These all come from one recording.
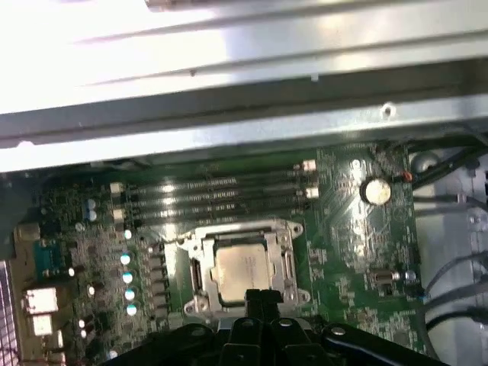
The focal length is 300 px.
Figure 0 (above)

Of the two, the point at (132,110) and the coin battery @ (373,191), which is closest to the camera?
the point at (132,110)
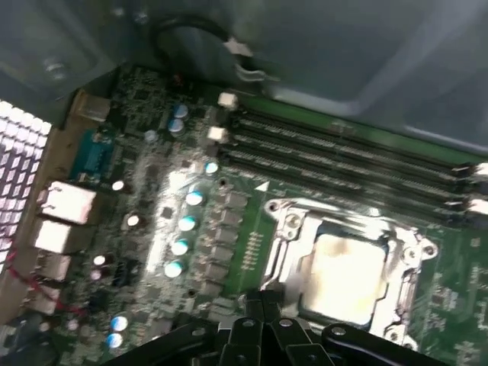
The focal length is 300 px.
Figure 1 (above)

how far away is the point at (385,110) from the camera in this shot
7 inches
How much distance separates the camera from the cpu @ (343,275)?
7 inches
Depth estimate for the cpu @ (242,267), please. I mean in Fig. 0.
9 inches
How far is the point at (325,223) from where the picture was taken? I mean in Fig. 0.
10 inches
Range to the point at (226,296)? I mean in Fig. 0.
10 inches
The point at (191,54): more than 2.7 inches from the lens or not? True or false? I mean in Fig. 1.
true
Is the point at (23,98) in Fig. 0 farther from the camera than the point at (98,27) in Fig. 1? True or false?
true
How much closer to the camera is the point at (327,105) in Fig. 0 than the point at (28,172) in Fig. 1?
2 inches
